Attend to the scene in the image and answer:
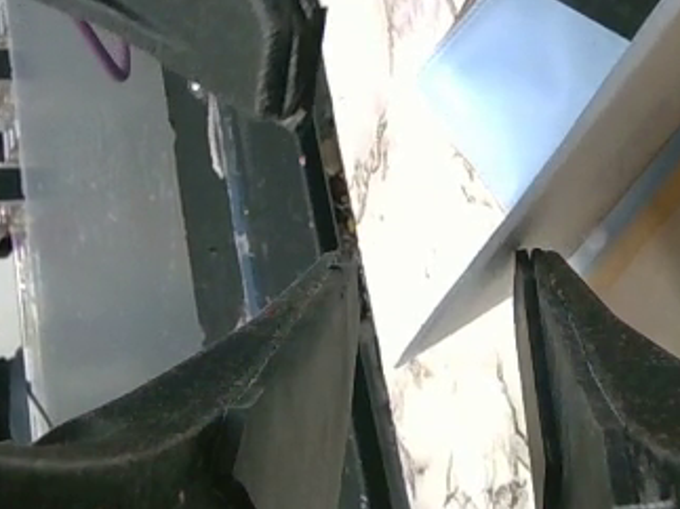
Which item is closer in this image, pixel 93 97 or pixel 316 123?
pixel 316 123

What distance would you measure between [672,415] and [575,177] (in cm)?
6.9

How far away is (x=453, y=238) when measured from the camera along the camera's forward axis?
24.1 centimetres

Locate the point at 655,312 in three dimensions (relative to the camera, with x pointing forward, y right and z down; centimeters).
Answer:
(16.8, 6.6, 1.3)

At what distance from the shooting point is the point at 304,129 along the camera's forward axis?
0.322 meters

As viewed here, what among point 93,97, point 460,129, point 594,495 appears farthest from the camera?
point 93,97

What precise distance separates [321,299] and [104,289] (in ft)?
1.570

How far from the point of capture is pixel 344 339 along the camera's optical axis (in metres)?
0.135

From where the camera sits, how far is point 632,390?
0.081 m

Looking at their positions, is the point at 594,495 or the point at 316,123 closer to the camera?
the point at 594,495

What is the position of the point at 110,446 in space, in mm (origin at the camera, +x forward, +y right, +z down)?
(72, -18, 15)

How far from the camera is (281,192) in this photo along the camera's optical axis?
0.341 meters

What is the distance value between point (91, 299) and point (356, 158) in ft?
1.203

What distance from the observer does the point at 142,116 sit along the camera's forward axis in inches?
18.84

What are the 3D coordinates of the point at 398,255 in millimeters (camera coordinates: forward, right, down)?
(268, 19, 0)

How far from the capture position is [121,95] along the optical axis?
51.2 cm

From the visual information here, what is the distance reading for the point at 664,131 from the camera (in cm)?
15.0

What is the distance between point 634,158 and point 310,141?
0.182 meters

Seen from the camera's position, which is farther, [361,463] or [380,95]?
[361,463]

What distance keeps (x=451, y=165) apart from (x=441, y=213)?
0.61 inches

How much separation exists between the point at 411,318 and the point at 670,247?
113 millimetres

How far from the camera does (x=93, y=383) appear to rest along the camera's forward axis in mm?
608

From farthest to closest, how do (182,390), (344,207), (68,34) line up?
(68,34) > (344,207) > (182,390)
